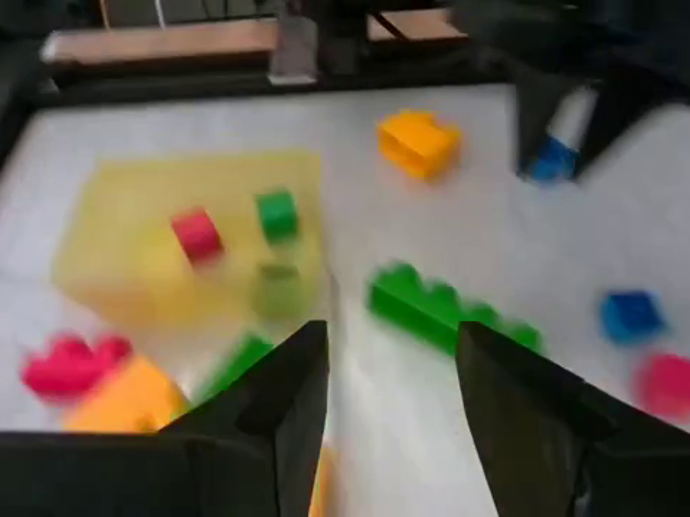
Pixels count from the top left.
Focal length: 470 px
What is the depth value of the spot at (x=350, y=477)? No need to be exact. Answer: 292 mm
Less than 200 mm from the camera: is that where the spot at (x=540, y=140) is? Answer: nope
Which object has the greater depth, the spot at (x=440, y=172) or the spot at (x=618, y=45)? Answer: the spot at (x=440, y=172)
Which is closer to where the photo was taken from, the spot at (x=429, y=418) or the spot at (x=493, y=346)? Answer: the spot at (x=493, y=346)
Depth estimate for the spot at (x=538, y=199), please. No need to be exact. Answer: 421 mm
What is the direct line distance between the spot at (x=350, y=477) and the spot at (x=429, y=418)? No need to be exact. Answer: 65 mm
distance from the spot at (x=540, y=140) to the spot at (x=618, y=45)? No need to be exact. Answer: 58 mm
